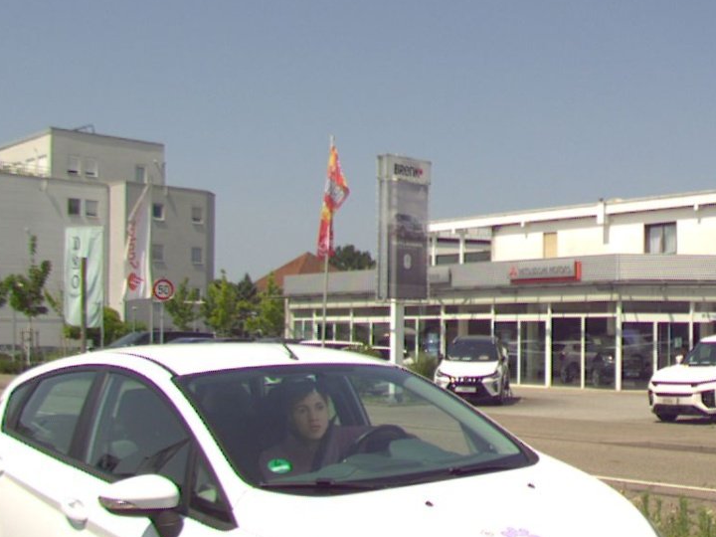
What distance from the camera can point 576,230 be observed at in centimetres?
3908

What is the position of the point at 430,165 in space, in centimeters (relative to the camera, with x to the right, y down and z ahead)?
(205, -273, 2754)

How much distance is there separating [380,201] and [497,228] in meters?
16.4

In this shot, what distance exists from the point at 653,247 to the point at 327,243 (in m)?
14.2

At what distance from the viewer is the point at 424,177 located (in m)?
27.5

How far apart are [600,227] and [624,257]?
1.46m

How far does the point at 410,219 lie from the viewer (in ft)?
89.3

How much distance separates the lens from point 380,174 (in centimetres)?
2709

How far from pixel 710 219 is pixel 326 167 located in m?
14.5

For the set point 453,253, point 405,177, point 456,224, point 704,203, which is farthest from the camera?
point 453,253

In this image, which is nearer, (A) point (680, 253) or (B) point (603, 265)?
(B) point (603, 265)

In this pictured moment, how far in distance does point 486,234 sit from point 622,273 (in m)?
14.9

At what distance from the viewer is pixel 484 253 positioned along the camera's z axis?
164ft

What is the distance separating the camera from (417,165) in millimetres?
27443

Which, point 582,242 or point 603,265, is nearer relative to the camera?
point 603,265

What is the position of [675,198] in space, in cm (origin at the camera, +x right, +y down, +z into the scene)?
(1150, -254, 3477)

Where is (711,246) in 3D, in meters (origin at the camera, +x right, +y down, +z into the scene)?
(12.55, -0.82, 33.76)

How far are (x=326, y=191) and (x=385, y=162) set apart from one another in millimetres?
2259

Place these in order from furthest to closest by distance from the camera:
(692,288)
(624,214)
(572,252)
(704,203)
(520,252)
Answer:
(520,252) → (572,252) → (624,214) → (704,203) → (692,288)

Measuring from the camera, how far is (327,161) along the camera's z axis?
28.2 metres

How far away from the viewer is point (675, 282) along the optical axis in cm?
3056

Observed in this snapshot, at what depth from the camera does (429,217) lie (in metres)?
27.6

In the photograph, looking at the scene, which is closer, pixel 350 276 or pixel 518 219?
pixel 518 219
